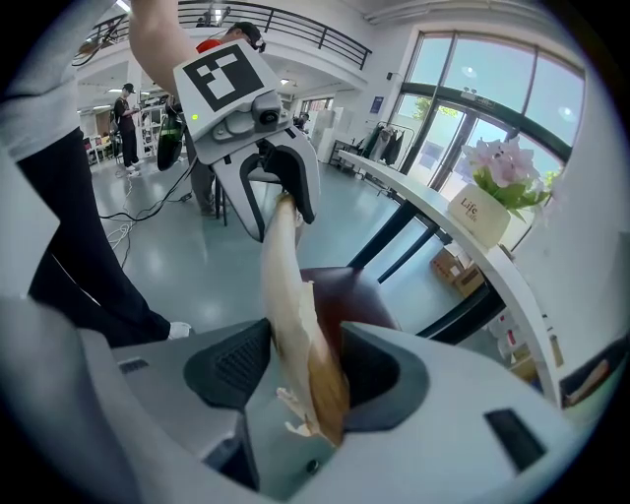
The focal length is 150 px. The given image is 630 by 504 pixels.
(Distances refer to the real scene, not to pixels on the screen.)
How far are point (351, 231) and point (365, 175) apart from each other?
2.863 metres

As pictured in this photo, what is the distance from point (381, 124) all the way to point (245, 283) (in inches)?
162.10

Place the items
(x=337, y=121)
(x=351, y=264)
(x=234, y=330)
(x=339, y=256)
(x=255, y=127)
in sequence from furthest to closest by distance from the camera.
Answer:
(x=337, y=121) → (x=339, y=256) → (x=351, y=264) → (x=255, y=127) → (x=234, y=330)

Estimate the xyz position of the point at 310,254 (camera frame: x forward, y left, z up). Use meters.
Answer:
(1.225, -0.012, -0.032)

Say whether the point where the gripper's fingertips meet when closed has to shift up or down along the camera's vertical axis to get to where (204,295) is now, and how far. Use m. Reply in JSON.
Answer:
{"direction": "down", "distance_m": 0.205}

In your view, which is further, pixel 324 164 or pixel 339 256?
pixel 324 164

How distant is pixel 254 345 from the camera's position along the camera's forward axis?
0.078m

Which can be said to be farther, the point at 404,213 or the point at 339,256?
the point at 339,256

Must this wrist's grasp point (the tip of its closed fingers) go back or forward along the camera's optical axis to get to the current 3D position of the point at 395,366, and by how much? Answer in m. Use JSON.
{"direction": "back", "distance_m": 0.063}

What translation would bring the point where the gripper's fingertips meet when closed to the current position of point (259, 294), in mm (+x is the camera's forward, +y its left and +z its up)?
(721, 287, -208)

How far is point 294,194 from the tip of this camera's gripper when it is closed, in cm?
14.1

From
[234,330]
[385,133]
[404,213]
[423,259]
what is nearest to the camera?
[234,330]

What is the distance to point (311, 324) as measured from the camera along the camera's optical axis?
0.288 feet

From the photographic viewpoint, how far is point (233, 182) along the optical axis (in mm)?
123

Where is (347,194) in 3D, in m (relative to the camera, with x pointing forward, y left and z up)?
(2.498, -0.695, 1.009)

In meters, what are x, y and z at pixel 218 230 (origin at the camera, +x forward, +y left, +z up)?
(1.077, 0.735, 0.160)

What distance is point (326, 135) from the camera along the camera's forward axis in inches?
141.91

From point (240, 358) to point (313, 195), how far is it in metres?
0.164

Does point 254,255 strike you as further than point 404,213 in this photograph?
Yes

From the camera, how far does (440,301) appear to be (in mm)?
1189

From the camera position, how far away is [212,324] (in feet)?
2.074

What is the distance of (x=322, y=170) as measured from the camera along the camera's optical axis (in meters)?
3.246

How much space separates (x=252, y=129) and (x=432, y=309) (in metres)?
1.693

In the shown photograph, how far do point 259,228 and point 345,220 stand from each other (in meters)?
1.743

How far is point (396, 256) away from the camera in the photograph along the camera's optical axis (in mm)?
1533

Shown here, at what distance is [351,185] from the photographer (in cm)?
298.8

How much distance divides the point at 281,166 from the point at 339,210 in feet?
6.195
